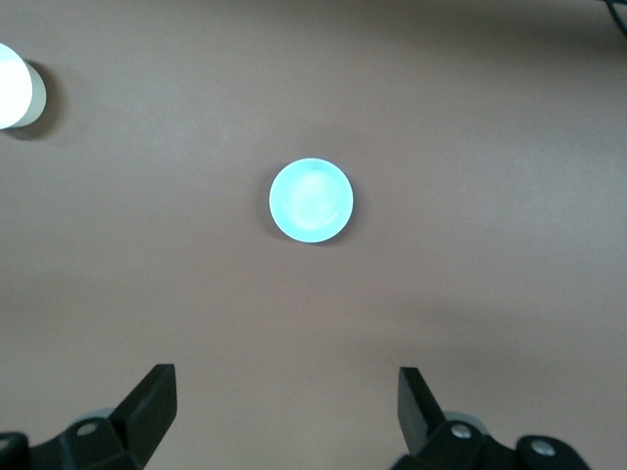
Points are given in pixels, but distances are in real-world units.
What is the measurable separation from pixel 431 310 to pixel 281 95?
1.336 feet

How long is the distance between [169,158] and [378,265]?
0.36 metres

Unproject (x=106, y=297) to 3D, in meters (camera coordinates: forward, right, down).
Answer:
(0.605, -0.337, 0.098)

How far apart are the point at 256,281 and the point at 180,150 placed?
23.4cm

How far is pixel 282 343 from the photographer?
23.94 inches

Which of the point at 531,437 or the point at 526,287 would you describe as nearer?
the point at 531,437

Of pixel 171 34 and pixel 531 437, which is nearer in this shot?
pixel 531 437

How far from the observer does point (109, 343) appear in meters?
0.61

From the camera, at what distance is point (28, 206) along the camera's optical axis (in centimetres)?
59.3

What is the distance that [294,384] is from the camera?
2.016 ft

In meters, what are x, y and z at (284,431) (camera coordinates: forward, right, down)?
(0.623, -0.052, 0.322)

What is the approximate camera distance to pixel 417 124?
574 mm

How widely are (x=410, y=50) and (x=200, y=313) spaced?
52.0cm

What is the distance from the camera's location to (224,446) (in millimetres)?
627

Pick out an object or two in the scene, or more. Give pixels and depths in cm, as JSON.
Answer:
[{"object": "blue bowl", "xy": [312, 201], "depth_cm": 58.3}, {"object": "white bowl", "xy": [15, 87], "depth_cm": 54.2}]

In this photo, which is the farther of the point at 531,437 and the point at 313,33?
the point at 313,33

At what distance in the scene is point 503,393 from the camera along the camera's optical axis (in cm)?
61.0

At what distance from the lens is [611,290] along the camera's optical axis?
1.945 ft
